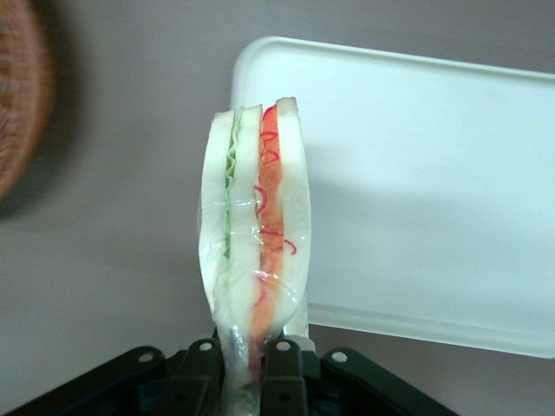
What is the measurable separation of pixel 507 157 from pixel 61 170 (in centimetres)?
41.9

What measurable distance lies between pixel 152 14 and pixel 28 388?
0.456 metres

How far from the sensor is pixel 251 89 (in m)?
0.295

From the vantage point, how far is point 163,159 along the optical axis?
12.61 inches

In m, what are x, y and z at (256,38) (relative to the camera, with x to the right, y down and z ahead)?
(-0.020, -0.149, 0.286)

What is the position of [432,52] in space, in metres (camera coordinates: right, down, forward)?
(0.127, -0.134, 0.279)

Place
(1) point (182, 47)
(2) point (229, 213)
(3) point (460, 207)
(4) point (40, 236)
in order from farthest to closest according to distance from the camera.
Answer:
(4) point (40, 236) → (3) point (460, 207) → (1) point (182, 47) → (2) point (229, 213)

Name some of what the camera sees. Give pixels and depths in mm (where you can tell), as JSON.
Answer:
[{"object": "basket", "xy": [17, 113]}, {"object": "wrapped wedge", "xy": [253, 235], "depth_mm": 139}]

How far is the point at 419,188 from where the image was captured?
31.1 cm

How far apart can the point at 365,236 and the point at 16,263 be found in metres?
0.374

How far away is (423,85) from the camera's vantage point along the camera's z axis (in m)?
0.286

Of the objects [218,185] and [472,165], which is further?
[472,165]

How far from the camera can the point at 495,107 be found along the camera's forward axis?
0.287 metres

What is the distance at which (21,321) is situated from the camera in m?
0.386

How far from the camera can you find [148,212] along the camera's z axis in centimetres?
33.7

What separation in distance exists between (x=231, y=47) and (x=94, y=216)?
21.5 centimetres

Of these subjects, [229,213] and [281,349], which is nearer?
[281,349]

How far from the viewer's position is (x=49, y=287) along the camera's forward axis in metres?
0.371
